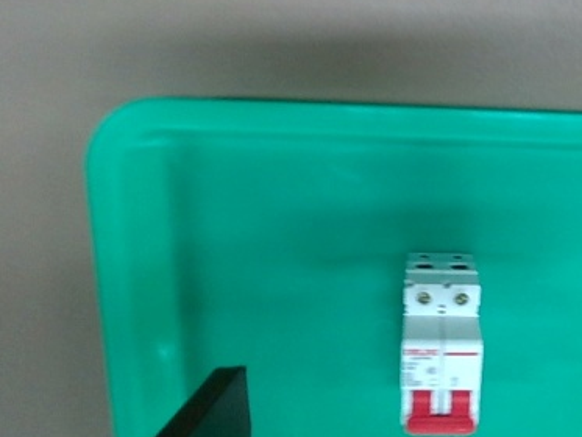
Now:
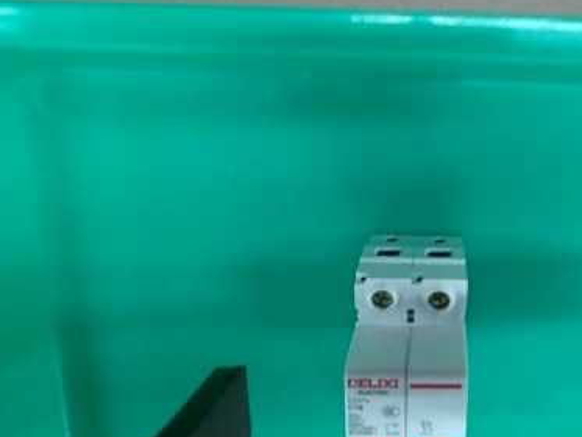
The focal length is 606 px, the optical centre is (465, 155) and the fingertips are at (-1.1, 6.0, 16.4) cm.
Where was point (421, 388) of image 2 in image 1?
[452, 355]
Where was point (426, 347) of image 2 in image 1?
[454, 328]
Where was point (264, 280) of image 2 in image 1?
[331, 282]
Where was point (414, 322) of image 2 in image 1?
[445, 313]
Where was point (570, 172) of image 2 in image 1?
[549, 208]
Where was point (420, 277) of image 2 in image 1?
[448, 283]
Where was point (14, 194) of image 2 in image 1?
[155, 221]
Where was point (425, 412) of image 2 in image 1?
[454, 371]
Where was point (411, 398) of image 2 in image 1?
[445, 362]
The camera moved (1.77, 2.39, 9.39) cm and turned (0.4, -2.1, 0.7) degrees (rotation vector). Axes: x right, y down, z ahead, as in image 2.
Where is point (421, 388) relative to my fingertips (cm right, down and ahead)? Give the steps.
Same point in image 1: (452, 355)
Lens distortion: small
With the camera's turn undone = (452, 355) rotated by (-0.4, 2.1, -0.7) degrees = (477, 360)
Parallax in x = 477 - 421 = 56 px
Pixels from centre = 477 - 465 = 12 px
Depth = (focal length * move right - pixels from centre * move ahead) / parallax = (606 * 1.77 - 12 * 9.39) / 56 = (1072.62 - 112.68) / 56 = 959.94 / 56 = 17.1 cm
Right of the camera = (x - centre x) * depth / focal length = (421 - 465) * 17.1 / 606 = -1.2 cm
Down from the camera = (y - centre y) * depth / focal length = (388 - 155) * 17.1 / 606 = 6.6 cm
Offset = (right, down, depth) - fingertips = (-1.2, 6.6, 17.1) - (-1.1, 6.0, 16.4) = (-0.1, 0.6, 0.7) cm
Between the fingers? maybe
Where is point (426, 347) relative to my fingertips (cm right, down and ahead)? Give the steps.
Same point in image 1: (454, 328)
Lens distortion: small
With the camera's turn undone = (454, 328) rotated by (-0.4, 2.1, -0.7) degrees = (478, 333)
Parallax in x = 478 - 426 = 52 px
Pixels from centre = 478 - 465 = 13 px
Depth = (focal length * move right - pixels from centre * move ahead) / parallax = (606 * 1.77 - 13 * 9.39) / 52 = (1072.62 - 122.07) / 52 = 950.55 / 52 = 18.3 cm
Right of the camera = (x - centre x) * depth / focal length = (426 - 465) * 18.3 / 606 = -1.2 cm
Down from the camera = (y - centre y) * depth / focal length = (347 - 155) * 18.3 / 606 = 5.8 cm
Offset = (right, down, depth) - fingertips = (-1.2, 5.8, 18.3) - (-1.1, 6.0, 16.4) = (-0.1, -0.2, 1.9) cm
Between the fingers? no
